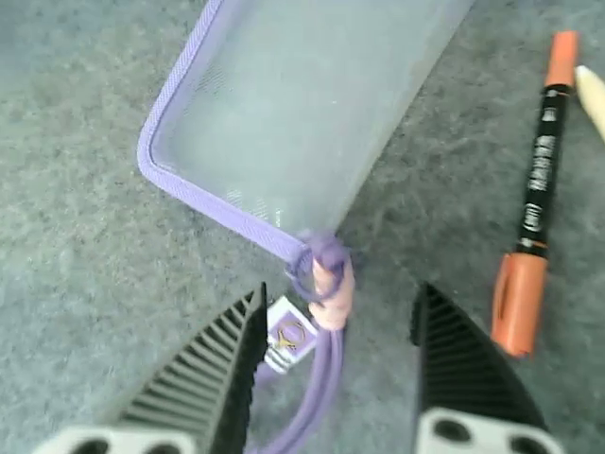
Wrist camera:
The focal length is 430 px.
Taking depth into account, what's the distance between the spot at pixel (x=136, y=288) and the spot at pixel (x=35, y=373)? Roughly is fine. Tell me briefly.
approx 8 centimeters
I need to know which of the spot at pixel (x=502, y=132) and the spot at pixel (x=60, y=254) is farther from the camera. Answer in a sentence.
The more distant is the spot at pixel (x=60, y=254).
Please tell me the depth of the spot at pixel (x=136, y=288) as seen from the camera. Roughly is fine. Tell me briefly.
Somewhere near 23 centimeters.
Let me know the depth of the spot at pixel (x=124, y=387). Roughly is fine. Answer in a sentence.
The depth is 22 centimeters.
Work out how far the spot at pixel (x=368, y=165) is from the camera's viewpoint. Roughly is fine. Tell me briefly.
Somewhere near 21 centimeters.
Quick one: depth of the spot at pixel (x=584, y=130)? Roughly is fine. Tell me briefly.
Looks like 19 centimeters.
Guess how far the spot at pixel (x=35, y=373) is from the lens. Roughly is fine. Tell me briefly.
24 centimeters from the camera.
